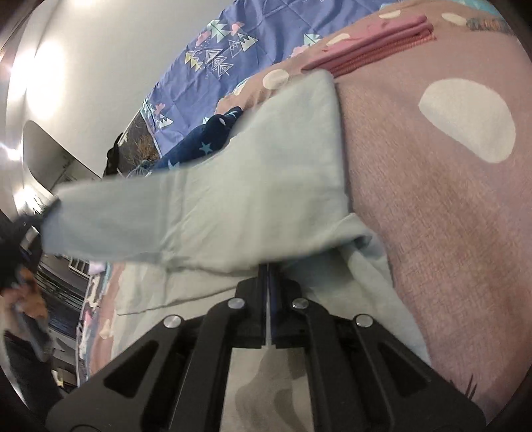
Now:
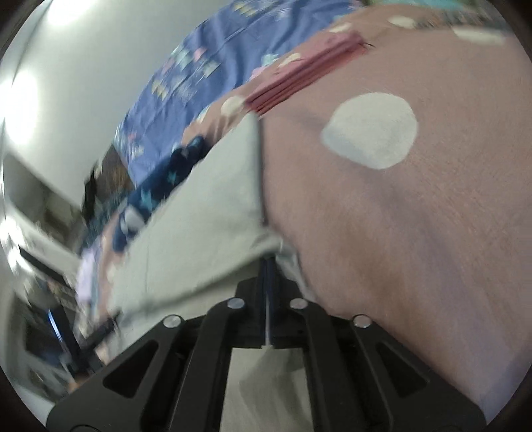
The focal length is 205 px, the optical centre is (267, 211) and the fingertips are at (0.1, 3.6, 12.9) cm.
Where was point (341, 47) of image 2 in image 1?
[410, 29]
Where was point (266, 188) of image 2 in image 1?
[350, 161]
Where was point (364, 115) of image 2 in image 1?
[461, 101]
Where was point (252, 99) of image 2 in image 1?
[307, 68]
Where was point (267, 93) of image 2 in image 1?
[326, 65]
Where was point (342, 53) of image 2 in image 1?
[411, 34]
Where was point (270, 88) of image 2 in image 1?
[329, 60]
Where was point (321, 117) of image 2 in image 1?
[410, 92]
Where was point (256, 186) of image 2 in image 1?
[339, 155]
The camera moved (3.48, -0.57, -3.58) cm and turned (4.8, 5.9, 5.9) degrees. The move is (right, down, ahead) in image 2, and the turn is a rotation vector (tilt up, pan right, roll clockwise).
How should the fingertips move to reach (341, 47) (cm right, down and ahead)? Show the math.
Same point in image 1: (410, 29)
Lens distortion: too large to triangulate
Estimated depth ~ 17.3 cm
Right of the camera ~ 8.9 cm
Down from the camera ~ -19.5 cm
Offset = (right, down, depth) - fingertips = (8.9, -19.5, 17.3) - (0.1, 3.6, 12.9) = (8.8, -23.1, 4.4) cm
Between the fingers? no
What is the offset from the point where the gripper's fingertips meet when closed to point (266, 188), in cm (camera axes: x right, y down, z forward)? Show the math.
Same point in image 1: (350, 161)
Lens distortion: too large to triangulate
Estimated depth ~ 15.5 cm
Right of the camera = (x - centre x) * depth / focal length = (266 - 267) * 15.5 / 205 = -0.1 cm
Down from the camera = (y - centre y) * depth / focal length = (188 - 211) * 15.5 / 205 = -1.7 cm
Offset = (right, down, depth) - fingertips = (-0.1, -1.7, 15.5) - (0.1, 3.6, 12.9) = (-0.2, -5.3, 2.6) cm
Between the fingers? no
